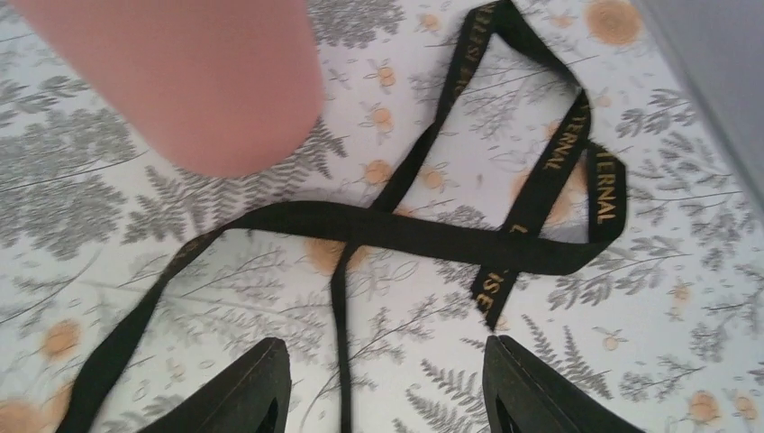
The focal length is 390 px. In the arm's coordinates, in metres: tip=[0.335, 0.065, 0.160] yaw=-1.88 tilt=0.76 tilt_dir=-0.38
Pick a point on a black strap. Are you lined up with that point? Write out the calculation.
Black strap: pixel (510, 252)
Going straight down, the gripper lands at: (379, 349)
Error right in the image ≈ 0.086 m
Error up in the image ≈ 0.061 m
Image right, in the arm's axes = (cos(yaw), sin(yaw)) = (cos(-1.88), sin(-1.88)) = (-0.304, -0.953)
Image up, in the arm's axes = (-sin(yaw), cos(yaw)) = (0.953, -0.304)
Move = error right × image right + error up × image up = 0.086 × (-0.304, -0.953) + 0.061 × (0.953, -0.304) = (0.032, -0.101) m
Goal = tip + move = (0.335, 0.065) + (0.032, -0.101) = (0.367, -0.036) m
Length of the move = √(0.032² + (-0.101)²) = 0.106 m
Lined up (within 0.02 m)? 0.106 ≥ 0.02, so no
